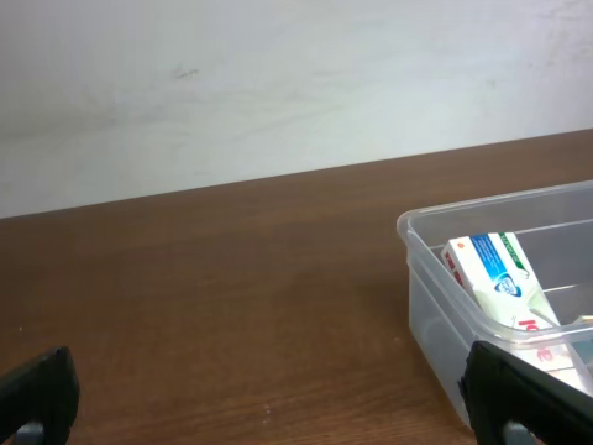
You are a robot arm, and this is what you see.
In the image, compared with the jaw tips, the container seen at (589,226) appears higher.
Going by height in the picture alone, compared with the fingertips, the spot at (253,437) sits lower.
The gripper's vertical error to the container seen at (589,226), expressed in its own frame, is 0.070m down.
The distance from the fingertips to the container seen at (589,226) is 0.338m.
